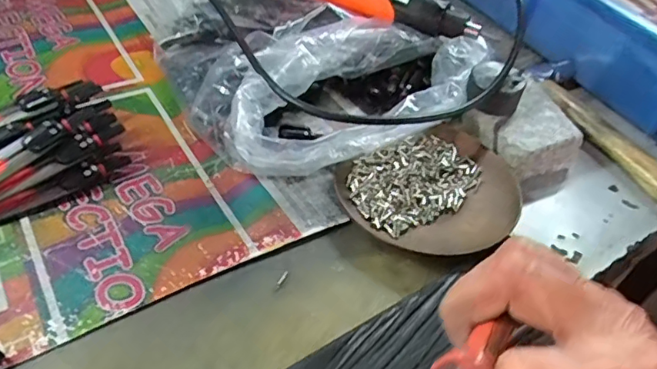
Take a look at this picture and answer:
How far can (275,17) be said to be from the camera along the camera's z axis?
0.433 m

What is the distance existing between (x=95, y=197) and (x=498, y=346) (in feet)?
0.817

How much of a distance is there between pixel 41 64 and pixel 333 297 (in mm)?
298

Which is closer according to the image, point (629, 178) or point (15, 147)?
point (15, 147)

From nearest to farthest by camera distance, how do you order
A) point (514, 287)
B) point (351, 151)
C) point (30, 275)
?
point (514, 287), point (30, 275), point (351, 151)

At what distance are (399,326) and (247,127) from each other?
5.65 inches

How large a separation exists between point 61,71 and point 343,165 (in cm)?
23.4

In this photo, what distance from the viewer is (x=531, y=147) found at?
0.359 m

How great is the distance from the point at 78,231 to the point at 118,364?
0.091 m

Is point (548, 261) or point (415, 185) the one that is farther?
point (415, 185)

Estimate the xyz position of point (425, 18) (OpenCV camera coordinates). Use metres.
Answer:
(0.074, -0.127, 0.415)

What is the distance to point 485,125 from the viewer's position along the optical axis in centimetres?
38.6

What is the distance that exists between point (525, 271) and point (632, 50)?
0.310 meters

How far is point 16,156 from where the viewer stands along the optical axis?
0.307m

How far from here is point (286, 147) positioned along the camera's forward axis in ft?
1.075

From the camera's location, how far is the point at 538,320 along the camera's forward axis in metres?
0.188

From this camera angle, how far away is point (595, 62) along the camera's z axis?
0.459 metres

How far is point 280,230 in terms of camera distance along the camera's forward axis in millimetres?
321

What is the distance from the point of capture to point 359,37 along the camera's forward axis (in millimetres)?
406

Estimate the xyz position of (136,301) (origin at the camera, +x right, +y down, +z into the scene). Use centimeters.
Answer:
(-9.9, 6.0, 28.0)

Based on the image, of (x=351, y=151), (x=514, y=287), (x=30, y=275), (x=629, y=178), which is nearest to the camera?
(x=514, y=287)

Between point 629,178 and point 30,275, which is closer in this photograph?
point 30,275

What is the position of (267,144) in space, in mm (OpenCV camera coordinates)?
(-37, -24, 325)
